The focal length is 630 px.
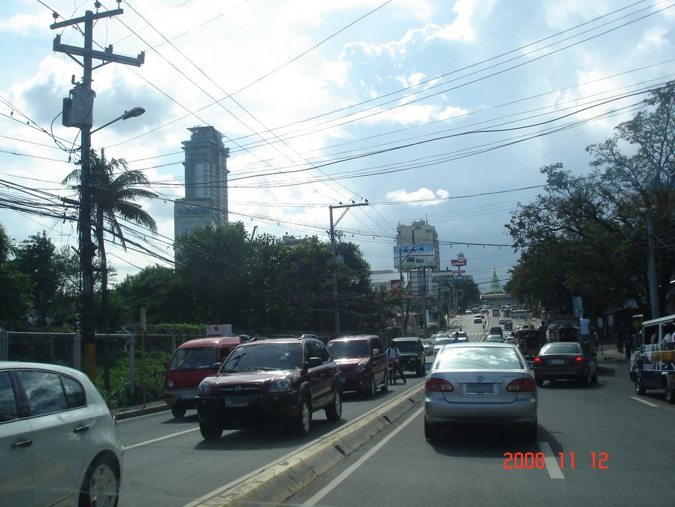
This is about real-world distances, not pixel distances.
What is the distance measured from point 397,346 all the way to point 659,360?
15.2 meters

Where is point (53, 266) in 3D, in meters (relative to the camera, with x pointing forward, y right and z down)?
(52.25, -23.38, 1.06)

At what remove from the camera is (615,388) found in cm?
2066

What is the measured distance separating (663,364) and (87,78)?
18393mm

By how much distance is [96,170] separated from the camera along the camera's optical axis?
24516mm

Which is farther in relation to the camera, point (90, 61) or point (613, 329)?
point (613, 329)

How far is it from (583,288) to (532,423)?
150ft

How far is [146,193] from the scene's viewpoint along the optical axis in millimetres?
26172

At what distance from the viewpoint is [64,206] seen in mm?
17266

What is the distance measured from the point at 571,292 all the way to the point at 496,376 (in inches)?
1833

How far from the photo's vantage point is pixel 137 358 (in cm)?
2792

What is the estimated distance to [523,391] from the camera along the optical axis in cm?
961

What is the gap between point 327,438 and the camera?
9.55 meters

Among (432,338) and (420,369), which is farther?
(432,338)

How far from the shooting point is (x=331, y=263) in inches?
1585

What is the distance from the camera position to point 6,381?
4.98 metres

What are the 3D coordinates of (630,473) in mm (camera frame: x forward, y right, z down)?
(7762, 3585, 2682)

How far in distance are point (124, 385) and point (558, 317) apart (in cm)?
2978

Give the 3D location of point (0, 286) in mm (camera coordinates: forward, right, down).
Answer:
(32594, -17326, 1711)

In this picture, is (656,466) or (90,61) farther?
(90,61)

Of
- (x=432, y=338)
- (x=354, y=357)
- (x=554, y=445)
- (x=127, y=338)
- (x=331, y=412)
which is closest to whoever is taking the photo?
(x=554, y=445)

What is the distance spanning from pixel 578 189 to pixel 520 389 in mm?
28085

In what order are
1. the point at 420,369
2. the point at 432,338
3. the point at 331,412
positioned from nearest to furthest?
the point at 331,412
the point at 420,369
the point at 432,338
